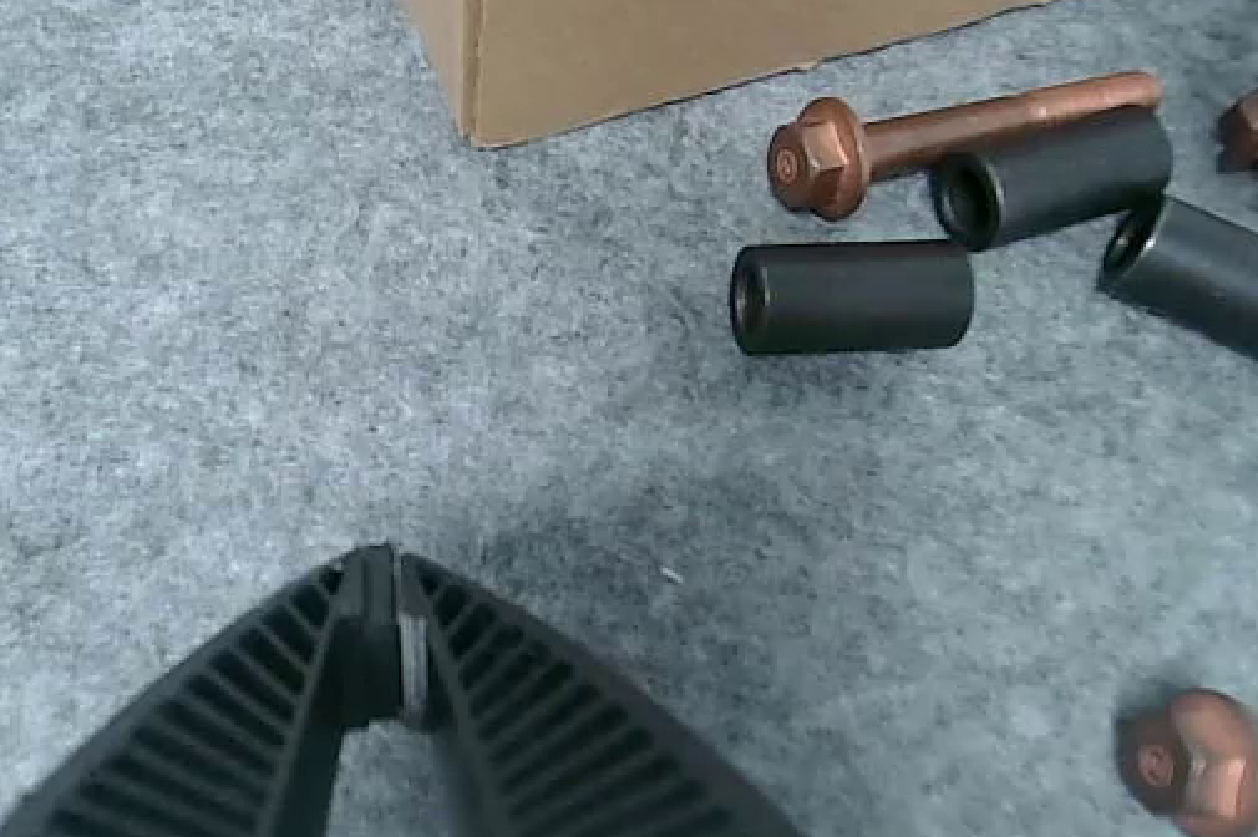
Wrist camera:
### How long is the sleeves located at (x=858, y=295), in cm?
3.7 cm

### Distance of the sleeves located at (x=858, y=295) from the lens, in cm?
17.7 cm

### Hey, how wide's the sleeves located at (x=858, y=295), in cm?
1.7 cm

